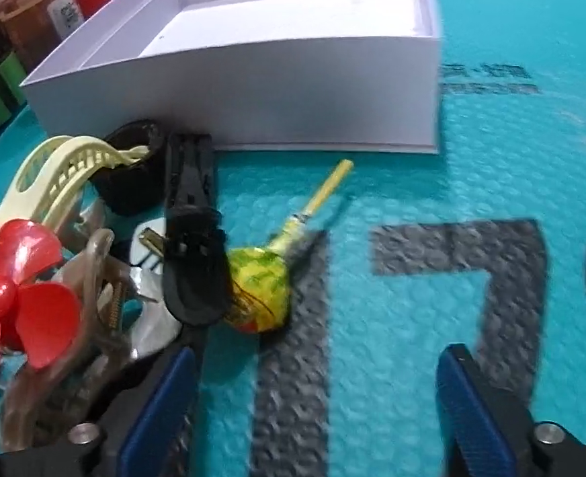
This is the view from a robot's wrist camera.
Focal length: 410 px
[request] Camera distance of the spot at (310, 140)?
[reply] The spot at (310, 140) sits about 189 millimeters away.
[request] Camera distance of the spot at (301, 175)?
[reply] The spot at (301, 175) sits about 184 millimeters away.
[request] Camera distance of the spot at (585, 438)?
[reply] The spot at (585, 438) sits about 97 millimeters away.
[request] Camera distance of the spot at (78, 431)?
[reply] The spot at (78, 431) sits about 72 millimeters away.
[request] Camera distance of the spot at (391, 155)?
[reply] The spot at (391, 155) sits about 182 millimeters away.
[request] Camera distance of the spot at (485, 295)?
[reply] The spot at (485, 295) sits about 134 millimeters away.
